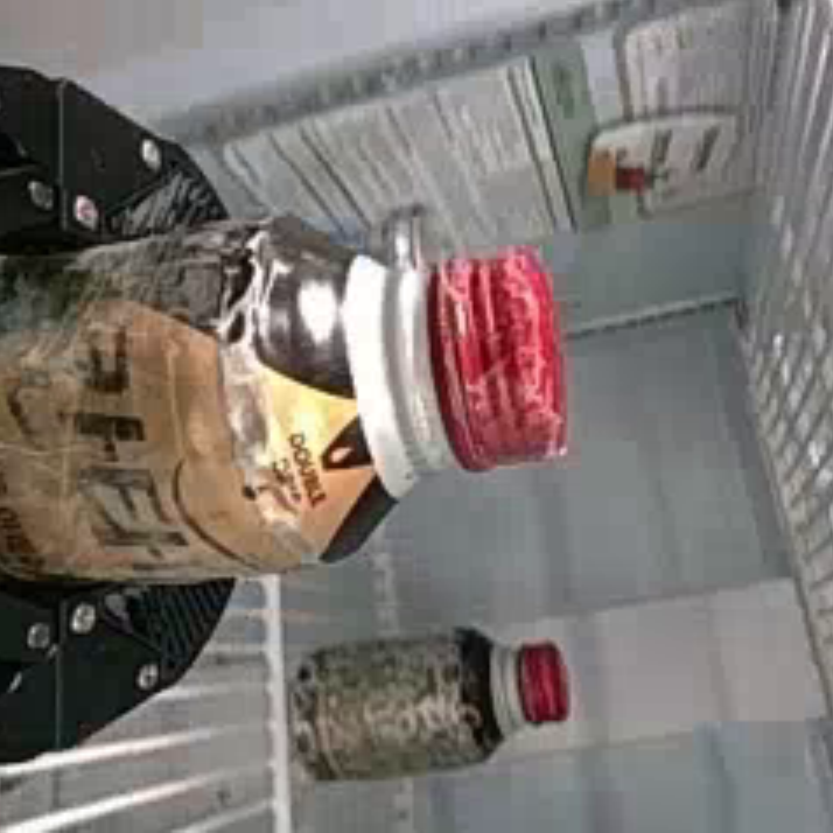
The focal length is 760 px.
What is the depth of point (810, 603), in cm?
46.1
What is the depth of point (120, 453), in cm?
11.7
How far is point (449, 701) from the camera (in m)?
0.345
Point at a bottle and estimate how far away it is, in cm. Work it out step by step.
Pixel: (407, 705)
Endpoints: (292, 721), (566, 684)
Size in pixels = sqrt((566 - 292)^2 + (721 - 684)^2) = 276 px
Physical size: about 13.0 cm
Depth = focal length * physical size / size in pixels = 760 * 13.0 / 276 = 35.8 cm
